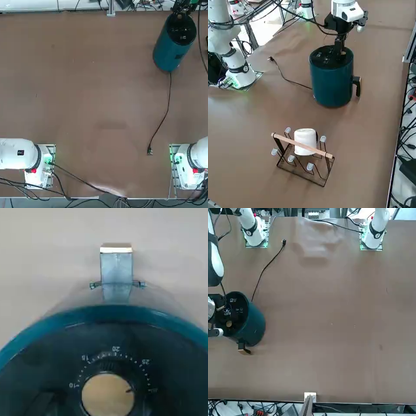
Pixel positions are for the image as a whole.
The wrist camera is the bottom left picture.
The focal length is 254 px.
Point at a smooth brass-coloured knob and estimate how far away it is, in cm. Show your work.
Location: (108, 397)
Edges: (81, 397), (134, 397)
Apparent size = 134 - 81 = 53 px
Physical size: about 3.0 cm
Depth = focal length * physical size / apparent size = 254 * 3.0 / 53 = 14.4 cm
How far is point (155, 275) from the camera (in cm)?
40.9
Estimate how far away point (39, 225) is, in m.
0.401
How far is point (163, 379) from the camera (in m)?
0.162
